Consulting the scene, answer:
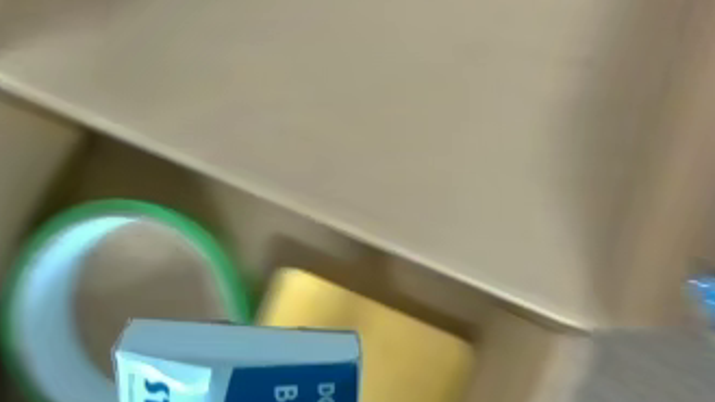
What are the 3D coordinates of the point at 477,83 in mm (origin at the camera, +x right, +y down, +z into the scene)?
(33, -34, 211)

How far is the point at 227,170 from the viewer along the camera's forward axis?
0.196m

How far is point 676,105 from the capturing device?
0.215m

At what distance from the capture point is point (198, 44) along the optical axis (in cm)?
20.2

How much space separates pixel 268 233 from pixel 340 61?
0.109 meters

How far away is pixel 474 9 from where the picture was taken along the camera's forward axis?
0.215m

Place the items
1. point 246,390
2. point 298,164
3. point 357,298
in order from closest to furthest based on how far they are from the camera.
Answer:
point 246,390 → point 298,164 → point 357,298

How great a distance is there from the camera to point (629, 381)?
30.1cm

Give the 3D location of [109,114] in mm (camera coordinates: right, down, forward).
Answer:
(-72, -25, 196)

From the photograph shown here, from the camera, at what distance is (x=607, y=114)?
0.213m

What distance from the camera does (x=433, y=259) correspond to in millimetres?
198

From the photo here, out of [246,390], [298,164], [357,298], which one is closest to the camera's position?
[246,390]

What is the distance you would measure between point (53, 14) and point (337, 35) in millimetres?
85

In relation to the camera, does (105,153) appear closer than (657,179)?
No

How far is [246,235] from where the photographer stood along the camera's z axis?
29.6 centimetres

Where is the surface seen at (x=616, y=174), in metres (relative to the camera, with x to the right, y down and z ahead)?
(0.070, -0.007, 0.209)

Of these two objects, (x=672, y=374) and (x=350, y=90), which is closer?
(x=350, y=90)

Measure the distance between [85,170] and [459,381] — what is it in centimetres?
17.7

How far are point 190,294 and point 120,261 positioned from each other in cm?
3.3

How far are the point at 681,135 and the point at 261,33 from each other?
12.1 centimetres

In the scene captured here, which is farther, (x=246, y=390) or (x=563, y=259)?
(x=563, y=259)

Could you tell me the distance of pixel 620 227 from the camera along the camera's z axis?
0.678 feet

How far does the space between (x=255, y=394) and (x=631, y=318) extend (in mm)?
147
